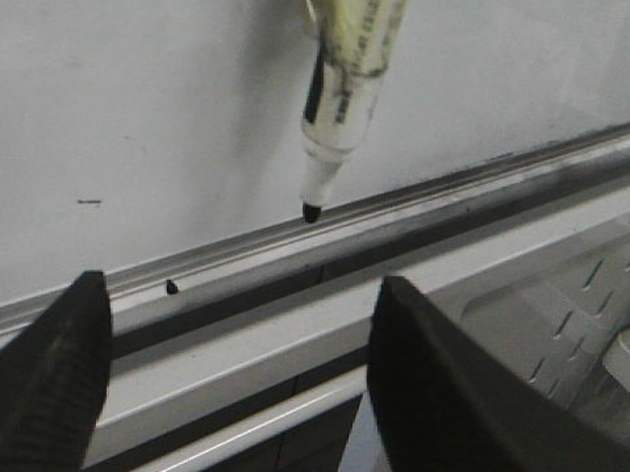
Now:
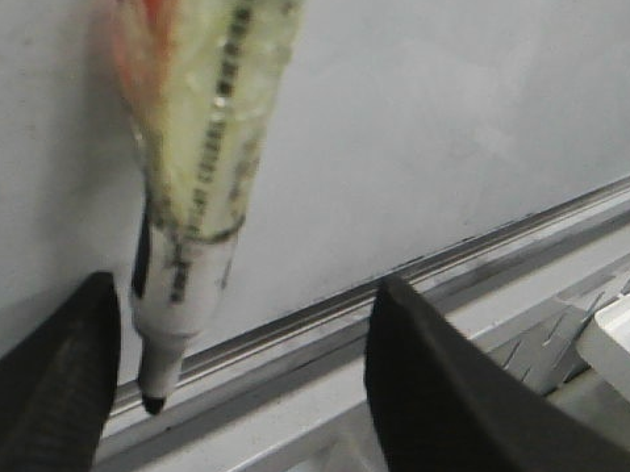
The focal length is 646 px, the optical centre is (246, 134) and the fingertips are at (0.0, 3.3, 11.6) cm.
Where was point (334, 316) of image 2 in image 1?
[436, 195]
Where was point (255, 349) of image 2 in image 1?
[372, 213]
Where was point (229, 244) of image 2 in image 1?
[378, 81]
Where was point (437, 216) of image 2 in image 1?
[526, 116]
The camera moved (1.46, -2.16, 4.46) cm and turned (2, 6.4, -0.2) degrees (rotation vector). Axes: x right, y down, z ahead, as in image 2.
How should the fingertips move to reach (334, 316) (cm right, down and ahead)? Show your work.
Same point in image 1: (436, 195)
Lens distortion: small
With the camera's turn undone = (436, 195) rotated by (-2, -6.4, 0.2) degrees = (360, 217)
Parallax in y = 217 - 316 = -99 px
Pixels from centre = 217 - 134 = 83 px
Depth = (focal length * move down - pixels from centre * move ahead) / parallax = (646 * (-2.16) - 83 * 4.46) / (-99) = (-1395.36 - 370.18) / (-99) = -1765.54 / (-99) = 17.8 cm
Right of the camera = (x - centre x) * depth / focal length = (334 - 246) * 17.8 / 646 = 2.4 cm
Down from the camera = (y - centre y) * depth / focal length = (316 - 134) * 17.8 / 646 = 5.0 cm
Offset = (right, down, depth) - fingertips = (2.4, 5.0, 17.8) - (0.0, 3.3, 11.6) = (2.4, 1.7, 6.2) cm
Would the fingertips close on that exact spot? no
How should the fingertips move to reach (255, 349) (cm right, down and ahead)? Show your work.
Same point in image 1: (372, 213)
Lens distortion: small
With the camera's turn undone = (372, 213) rotated by (-2, -6.4, 0.2) degrees = (299, 235)
Parallax in y = 235 - 349 = -114 px
Pixels from centre = 235 - 134 = 101 px
Depth = (focal length * move down - pixels from centre * move ahead) / parallax = (646 * (-2.16) - 101 * 4.46) / (-114) = (-1395.36 - 450.46) / (-114) = -1845.82 / (-114) = 16.2 cm
Right of the camera = (x - centre x) * depth / focal length = (255 - 246) * 16.2 / 646 = 0.2 cm
Down from the camera = (y - centre y) * depth / focal length = (349 - 134) * 16.2 / 646 = 5.4 cm
Offset = (right, down, depth) - fingertips = (0.2, 5.4, 16.2) - (0.0, 3.3, 11.6) = (0.2, 2.1, 4.6) cm
Would the fingertips close on that exact spot? no
